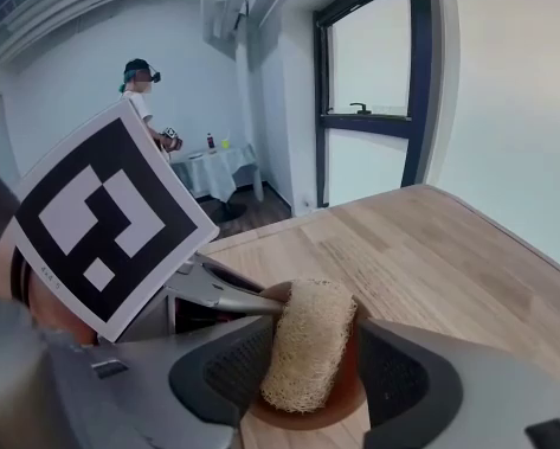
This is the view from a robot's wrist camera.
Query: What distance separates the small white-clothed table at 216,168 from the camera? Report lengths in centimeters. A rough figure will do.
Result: approximately 142 centimeters
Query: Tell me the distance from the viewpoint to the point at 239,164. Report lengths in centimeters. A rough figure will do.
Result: approximately 153 centimeters
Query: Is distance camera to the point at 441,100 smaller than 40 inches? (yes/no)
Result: yes
